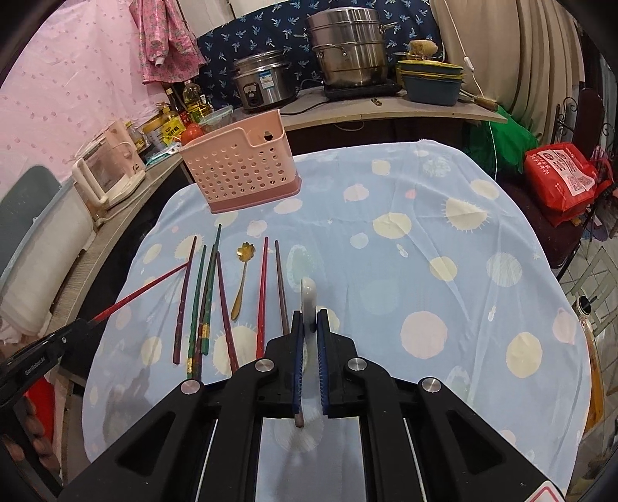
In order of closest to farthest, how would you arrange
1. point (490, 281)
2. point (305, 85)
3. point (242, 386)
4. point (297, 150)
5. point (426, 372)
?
point (242, 386) < point (426, 372) < point (490, 281) < point (297, 150) < point (305, 85)

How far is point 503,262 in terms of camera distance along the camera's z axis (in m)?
0.21

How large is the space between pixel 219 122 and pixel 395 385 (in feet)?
3.28

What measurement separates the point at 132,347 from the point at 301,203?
14.03 inches

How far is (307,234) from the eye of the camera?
329 mm

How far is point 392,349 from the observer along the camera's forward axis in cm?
20.1

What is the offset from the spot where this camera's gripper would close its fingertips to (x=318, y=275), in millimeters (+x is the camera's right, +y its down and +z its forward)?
(8, -18, 151)

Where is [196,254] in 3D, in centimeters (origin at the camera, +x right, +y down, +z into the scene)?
(-19.0, -0.9, 36.9)

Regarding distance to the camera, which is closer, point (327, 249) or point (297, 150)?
point (327, 249)

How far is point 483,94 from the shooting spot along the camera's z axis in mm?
669

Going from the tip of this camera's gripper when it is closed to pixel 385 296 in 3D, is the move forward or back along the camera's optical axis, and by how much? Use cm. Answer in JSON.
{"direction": "forward", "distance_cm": 10.9}

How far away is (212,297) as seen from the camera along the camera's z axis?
0.30m

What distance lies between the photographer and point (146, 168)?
27.52 inches

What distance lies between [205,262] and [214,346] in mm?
151

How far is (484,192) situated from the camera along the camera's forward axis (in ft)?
0.94

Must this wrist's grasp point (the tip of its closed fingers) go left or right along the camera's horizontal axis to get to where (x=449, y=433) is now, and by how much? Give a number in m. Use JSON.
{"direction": "right", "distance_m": 0.033}

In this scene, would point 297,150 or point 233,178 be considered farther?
point 297,150

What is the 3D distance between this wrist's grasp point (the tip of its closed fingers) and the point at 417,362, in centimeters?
12.3

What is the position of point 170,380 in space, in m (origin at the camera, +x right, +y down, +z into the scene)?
(-0.171, 0.146, 0.228)

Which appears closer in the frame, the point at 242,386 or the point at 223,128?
the point at 242,386

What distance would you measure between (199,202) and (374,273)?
1.356ft

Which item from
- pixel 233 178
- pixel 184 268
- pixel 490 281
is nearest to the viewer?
pixel 490 281

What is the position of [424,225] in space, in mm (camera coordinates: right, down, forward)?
(147, -44, 283)

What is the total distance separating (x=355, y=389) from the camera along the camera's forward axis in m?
0.07

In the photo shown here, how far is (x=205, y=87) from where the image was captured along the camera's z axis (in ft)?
3.22

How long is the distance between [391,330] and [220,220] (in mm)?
348

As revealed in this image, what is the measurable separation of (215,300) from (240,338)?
0.242 ft
